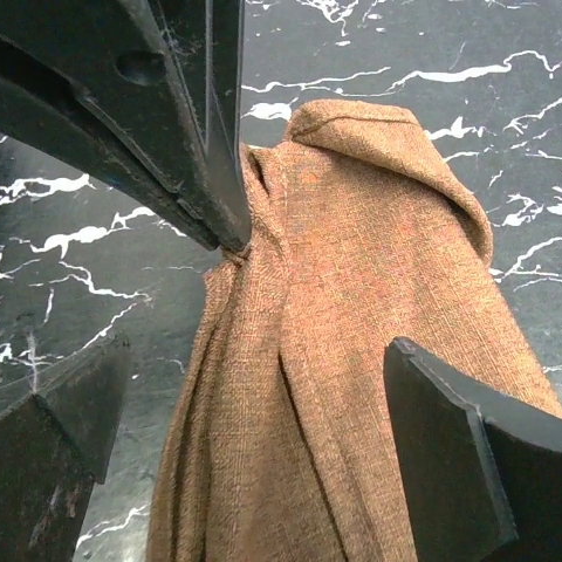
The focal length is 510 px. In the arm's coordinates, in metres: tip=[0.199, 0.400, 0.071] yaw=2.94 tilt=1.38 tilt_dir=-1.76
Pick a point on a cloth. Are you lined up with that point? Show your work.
Cloth: at (360, 269)
Where the gripper would land if lowered vertically: (253, 347)
Gap right in the image ≈ 0.038 m
Gap up in the image ≈ 0.047 m
Image right, in the arm's axes = (cos(yaw), sin(yaw)) = (cos(2.94), sin(2.94)) = (-0.980, 0.200)
Image up, in the arm's axes = (-sin(yaw), cos(yaw)) = (-0.200, -0.980)
Move = gap right × image right + gap up × image up = 0.038 × (-0.980, 0.200) + 0.047 × (-0.200, -0.980) = (-0.047, -0.038) m
New position = tip + move = (0.199, 0.400) + (-0.047, -0.038) = (0.152, 0.362) m
Length of the move = √((-0.047)² + (-0.038)²) = 0.060 m
Lined up (within 0.02 m)? 0.060 ≥ 0.02, so no
